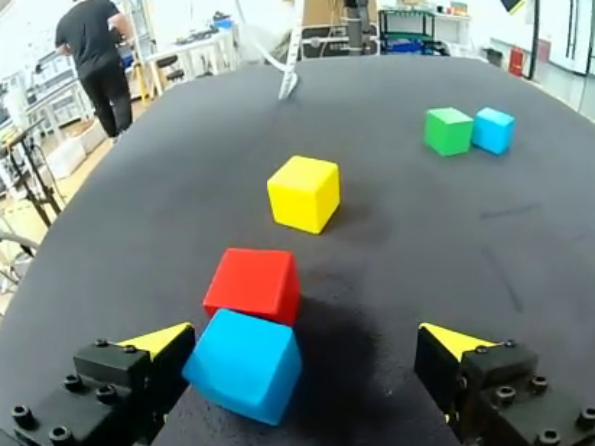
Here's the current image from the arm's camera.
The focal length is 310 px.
Estimate, in the real 3D scene, the distance from the spot at pixel (415, 163) to the spot at pixel (228, 350). In inches, please. No need to be exact. Number only.

7

Estimate, in the real 3D scene, the distance from the spot at pixel (429, 124) to the spot at pixel (324, 400). In inches, please. No need to be exact. Number only.

9

Estimate, in the real 3D scene, the distance from the spot at pixel (260, 12) to the spot at pixel (522, 280). In inches, please. No need to be exact. Number only.

167

The spot at pixel (324, 400) and the spot at pixel (415, 163): which of them is farther from the lens?

spot at pixel (415, 163)

At what distance from the camera does the spot at pixel (540, 267) appear in inches? No need to be exact. Number only.

5

Estimate the distance from the camera to the spot at pixel (429, 124). In inches, please. No need to be exact. Number only.

9

When you look at this photo, can you tell me which of the two, the spot at pixel (260, 12) or the spot at pixel (522, 280), is positioned farther away from the camera that took it?

spot at pixel (260, 12)

